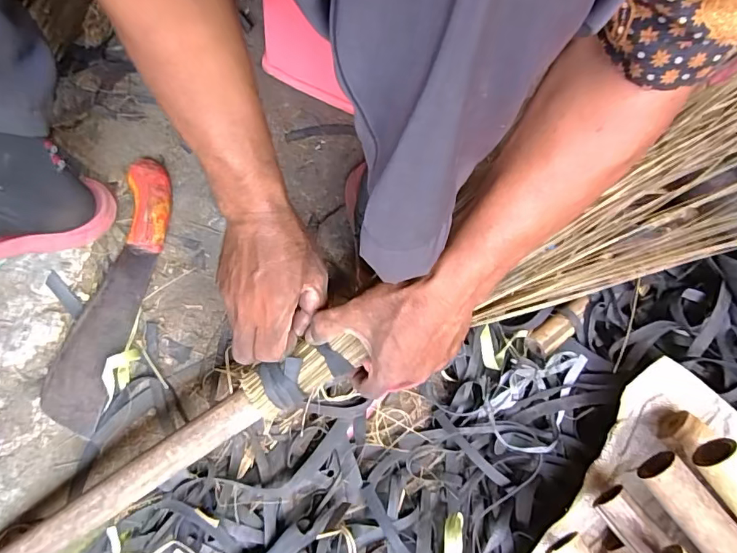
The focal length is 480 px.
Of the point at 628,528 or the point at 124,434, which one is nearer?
the point at 628,528

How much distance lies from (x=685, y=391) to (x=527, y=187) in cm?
32.7

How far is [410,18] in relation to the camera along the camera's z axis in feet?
0.661

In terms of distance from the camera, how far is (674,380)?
0.499 metres

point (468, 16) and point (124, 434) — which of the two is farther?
point (124, 434)

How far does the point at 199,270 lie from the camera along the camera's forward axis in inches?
22.90

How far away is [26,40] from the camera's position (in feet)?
1.491

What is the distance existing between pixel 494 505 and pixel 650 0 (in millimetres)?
492

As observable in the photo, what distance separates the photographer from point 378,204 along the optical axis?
0.278 m

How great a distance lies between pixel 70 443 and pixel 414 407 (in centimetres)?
37.9

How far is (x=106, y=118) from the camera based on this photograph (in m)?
0.655

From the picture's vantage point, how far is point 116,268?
0.560 m

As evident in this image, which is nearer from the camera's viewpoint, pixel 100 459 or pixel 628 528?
pixel 628 528

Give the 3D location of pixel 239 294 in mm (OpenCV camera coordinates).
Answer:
(-106, 15, 391)

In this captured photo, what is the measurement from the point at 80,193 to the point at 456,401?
495 millimetres

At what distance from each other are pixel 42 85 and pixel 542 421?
0.645m

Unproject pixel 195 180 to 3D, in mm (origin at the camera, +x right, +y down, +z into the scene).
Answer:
(-223, -124, 614)

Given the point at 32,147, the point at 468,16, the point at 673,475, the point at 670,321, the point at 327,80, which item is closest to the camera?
the point at 468,16

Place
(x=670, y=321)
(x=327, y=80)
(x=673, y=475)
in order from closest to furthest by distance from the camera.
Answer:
(x=673, y=475), (x=670, y=321), (x=327, y=80)

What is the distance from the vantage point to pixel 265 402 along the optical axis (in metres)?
0.422

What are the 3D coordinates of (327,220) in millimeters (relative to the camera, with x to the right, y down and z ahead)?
(-49, -67, 572)

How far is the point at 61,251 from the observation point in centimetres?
56.3

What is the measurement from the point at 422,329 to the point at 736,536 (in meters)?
0.321
